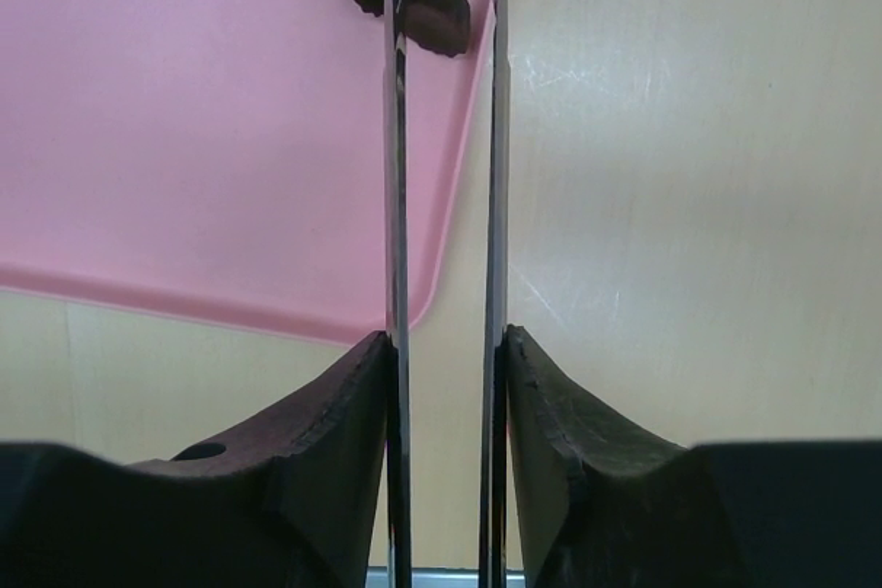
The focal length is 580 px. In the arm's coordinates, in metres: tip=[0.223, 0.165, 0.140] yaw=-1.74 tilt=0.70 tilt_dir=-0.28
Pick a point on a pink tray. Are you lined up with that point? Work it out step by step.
Pink tray: pixel (192, 74)
Where the gripper would land if it went straight down: (435, 268)
Error right in the picture ≈ -0.097 m
Error up in the picture ≈ 0.083 m
Picture right, in the arm's axes = (cos(yaw), sin(yaw)) = (cos(-1.74), sin(-1.74)) = (-0.168, -0.986)
Picture up, in the arm's axes = (-sin(yaw), cos(yaw)) = (0.986, -0.168)
Move = error right * picture right + error up * picture up = -0.097 * (-0.168, -0.986) + 0.083 * (0.986, -0.168) = (0.098, 0.082) m
New position = tip + move = (0.223, 0.165) + (0.098, 0.082) = (0.321, 0.247) m
Distance to move = sqrt(0.098^2 + 0.082^2) = 0.128 m
Lined up (within 0.02 m)? 0.128 >= 0.02, so no
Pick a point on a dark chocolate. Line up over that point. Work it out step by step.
Dark chocolate: pixel (438, 16)
Where the gripper would land if it went straight down: (435, 268)
Error right in the picture ≈ 0.002 m
Error up in the picture ≈ 0.100 m
Picture right, in the arm's axes = (cos(yaw), sin(yaw)) = (cos(-1.74), sin(-1.74)) = (-0.168, -0.986)
Picture up, in the arm's axes = (-sin(yaw), cos(yaw)) = (0.986, -0.168)
Move = error right * picture right + error up * picture up = 0.002 * (-0.168, -0.986) + 0.100 * (0.986, -0.168) = (0.098, -0.019) m
New position = tip + move = (0.223, 0.165) + (0.098, -0.019) = (0.321, 0.146) m
Distance to move = sqrt(0.098^2 + (-0.019)^2) = 0.100 m
Lined up already (within 0.02 m)? 0.100 >= 0.02, so no
